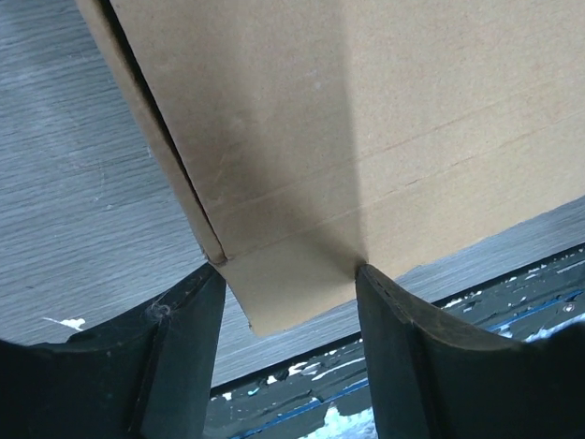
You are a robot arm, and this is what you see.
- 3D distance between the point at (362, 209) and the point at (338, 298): 0.04 metres
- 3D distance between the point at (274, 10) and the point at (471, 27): 0.07 metres
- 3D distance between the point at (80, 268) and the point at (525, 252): 0.33 metres
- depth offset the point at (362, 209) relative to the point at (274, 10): 0.04 metres
